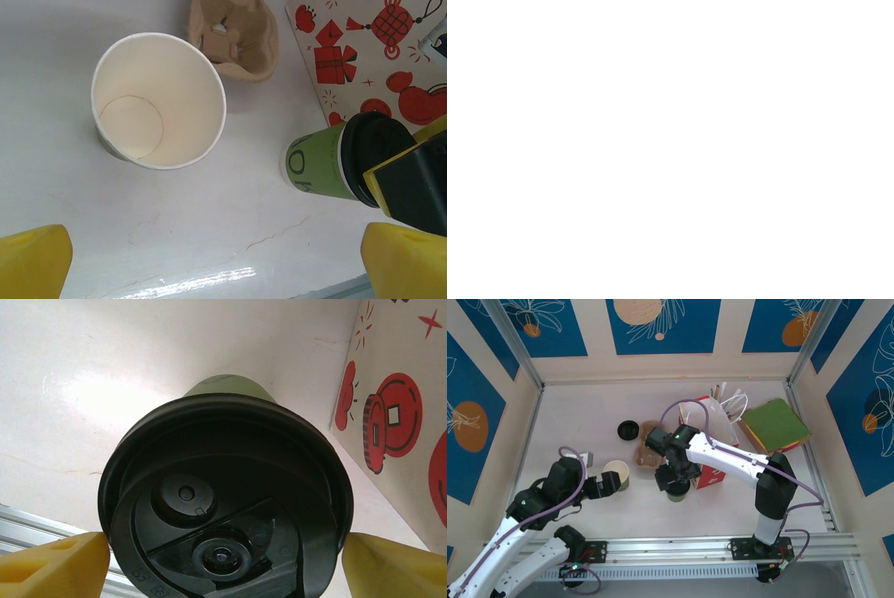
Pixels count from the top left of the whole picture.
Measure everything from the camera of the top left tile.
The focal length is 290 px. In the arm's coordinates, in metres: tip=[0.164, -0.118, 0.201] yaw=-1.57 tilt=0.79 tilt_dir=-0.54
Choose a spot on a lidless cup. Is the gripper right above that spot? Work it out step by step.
Lidless cup: pixel (158, 101)
Spot straight below the gripper: (117, 208)
Offset right in the picture ≈ 0.028 m
Offset up in the picture ≈ 0.098 m
Picture right, in the arm's axes = (cos(yaw), sin(yaw)) = (cos(-1.57), sin(-1.57)) = (0.001, -1.000)
Picture up, in the arm's axes = (-sin(yaw), cos(yaw)) = (1.000, 0.001)
Move = offset right × picture right + offset up × picture up = 0.028 × (0.001, -1.000) + 0.098 × (1.000, 0.001) = (0.098, -0.028) m
Target = tip + move = (0.164, -0.118) + (0.098, -0.028) = (0.262, -0.146) m
Distance to move = √(0.098² + (-0.028)²) = 0.102 m
Lined up (within 0.02 m)? 0.102 ≥ 0.02, so no
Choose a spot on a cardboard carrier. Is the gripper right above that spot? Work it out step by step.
Cardboard carrier: pixel (232, 15)
Spot straight below the gripper: (117, 208)
Offset right in the picture ≈ 0.109 m
Offset up in the picture ≈ 0.207 m
Picture right, in the arm's axes = (cos(yaw), sin(yaw)) = (cos(-1.57), sin(-1.57)) = (0.001, -1.000)
Picture up, in the arm's axes = (-sin(yaw), cos(yaw)) = (1.000, 0.001)
Move = offset right × picture right + offset up × picture up = 0.109 × (0.001, -1.000) + 0.207 × (1.000, 0.001) = (0.207, -0.109) m
Target = tip + move = (0.164, -0.118) + (0.207, -0.109) = (0.371, -0.227) m
Distance to move = √(0.207² + (-0.109)²) = 0.234 m
Lined up (within 0.02 m)? 0.234 ≥ 0.02, so no
